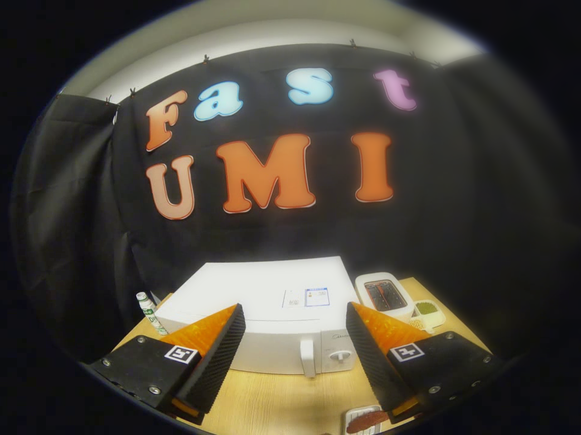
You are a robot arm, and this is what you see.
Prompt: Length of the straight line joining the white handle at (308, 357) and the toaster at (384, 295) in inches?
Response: 10.8 inches

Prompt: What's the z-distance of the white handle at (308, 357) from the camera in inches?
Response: 9.6 inches

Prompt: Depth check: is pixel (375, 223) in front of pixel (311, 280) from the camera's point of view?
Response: no

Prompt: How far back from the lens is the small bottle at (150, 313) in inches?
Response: 16.9 inches

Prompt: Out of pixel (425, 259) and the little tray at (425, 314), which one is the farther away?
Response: pixel (425, 259)

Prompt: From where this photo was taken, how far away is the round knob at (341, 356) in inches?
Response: 10.1 inches

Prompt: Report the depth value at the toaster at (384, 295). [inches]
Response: 16.6 inches

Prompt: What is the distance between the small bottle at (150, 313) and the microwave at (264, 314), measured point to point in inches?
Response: 17.5 inches

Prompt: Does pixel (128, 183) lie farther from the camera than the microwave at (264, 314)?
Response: yes

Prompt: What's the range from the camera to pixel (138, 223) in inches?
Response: 32.4 inches

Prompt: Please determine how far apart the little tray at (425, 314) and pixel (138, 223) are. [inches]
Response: 51.9 inches

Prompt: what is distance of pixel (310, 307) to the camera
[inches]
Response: 11.9 inches

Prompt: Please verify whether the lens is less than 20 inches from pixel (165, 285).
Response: no

